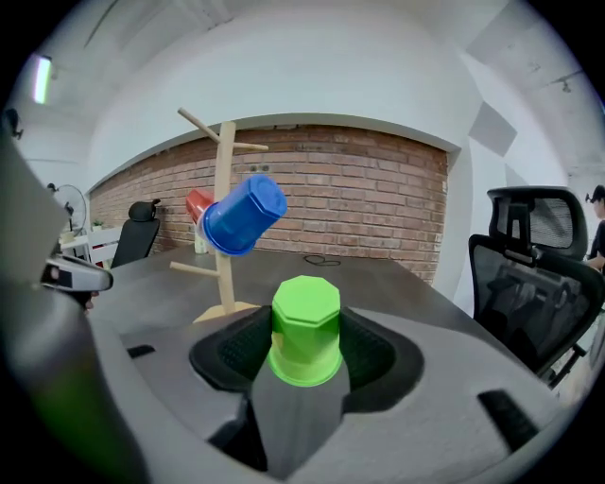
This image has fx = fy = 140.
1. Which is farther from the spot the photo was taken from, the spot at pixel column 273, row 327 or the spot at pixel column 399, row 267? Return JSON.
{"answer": "spot at pixel column 399, row 267"}
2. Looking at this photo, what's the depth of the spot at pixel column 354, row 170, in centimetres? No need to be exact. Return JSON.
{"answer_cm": 67}
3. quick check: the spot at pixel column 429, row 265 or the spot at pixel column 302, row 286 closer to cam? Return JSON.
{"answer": "spot at pixel column 302, row 286"}
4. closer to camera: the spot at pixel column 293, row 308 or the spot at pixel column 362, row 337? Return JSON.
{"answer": "spot at pixel column 362, row 337"}
